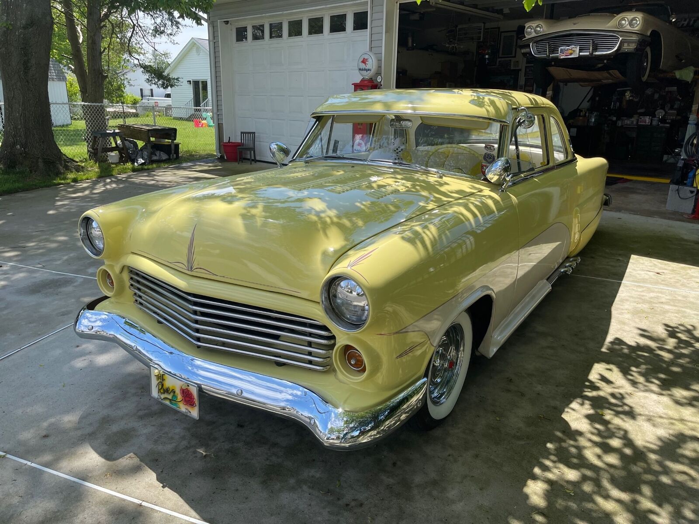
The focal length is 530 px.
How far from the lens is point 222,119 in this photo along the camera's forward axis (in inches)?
520

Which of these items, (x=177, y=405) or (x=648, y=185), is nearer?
(x=177, y=405)

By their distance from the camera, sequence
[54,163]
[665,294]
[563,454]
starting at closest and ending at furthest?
1. [563,454]
2. [665,294]
3. [54,163]

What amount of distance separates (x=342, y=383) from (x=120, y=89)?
3309 cm

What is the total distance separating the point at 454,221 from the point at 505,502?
4.37 ft

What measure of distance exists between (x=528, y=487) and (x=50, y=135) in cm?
1050

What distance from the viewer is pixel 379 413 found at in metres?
2.15

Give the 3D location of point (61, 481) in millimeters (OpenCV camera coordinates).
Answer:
(-1316, 1006, 2434)

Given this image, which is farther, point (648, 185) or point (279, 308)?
point (648, 185)

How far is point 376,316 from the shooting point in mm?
2051

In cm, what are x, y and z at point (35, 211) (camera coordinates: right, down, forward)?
(-439, -71, 743)

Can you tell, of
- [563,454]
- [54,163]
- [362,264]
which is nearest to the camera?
[362,264]

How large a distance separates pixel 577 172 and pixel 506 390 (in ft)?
7.59

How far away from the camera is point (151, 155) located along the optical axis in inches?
489

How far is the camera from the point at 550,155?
422 cm

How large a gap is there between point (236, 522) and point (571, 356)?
2583 mm

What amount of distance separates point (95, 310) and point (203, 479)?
1.16 meters

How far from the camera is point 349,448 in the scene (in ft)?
6.91

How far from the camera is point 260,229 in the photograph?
248 cm

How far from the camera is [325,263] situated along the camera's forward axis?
2262mm

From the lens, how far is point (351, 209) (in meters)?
2.72

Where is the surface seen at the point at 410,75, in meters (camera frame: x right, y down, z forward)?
(1.66, -5.11, 14.59)

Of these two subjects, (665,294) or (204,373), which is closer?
(204,373)
